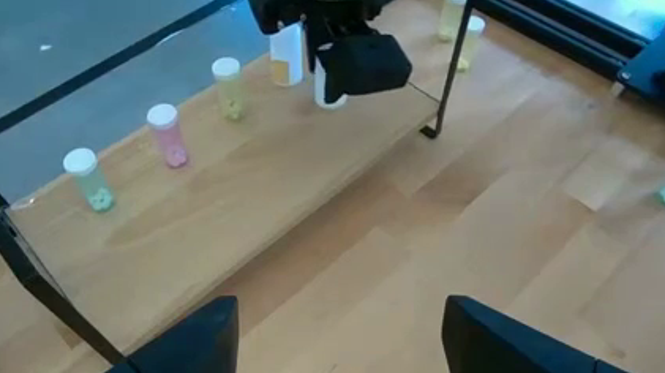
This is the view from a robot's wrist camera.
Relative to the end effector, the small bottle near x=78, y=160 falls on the left.
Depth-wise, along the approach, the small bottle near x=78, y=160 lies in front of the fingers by 330 millimeters.
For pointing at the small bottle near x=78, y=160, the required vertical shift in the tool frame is down.
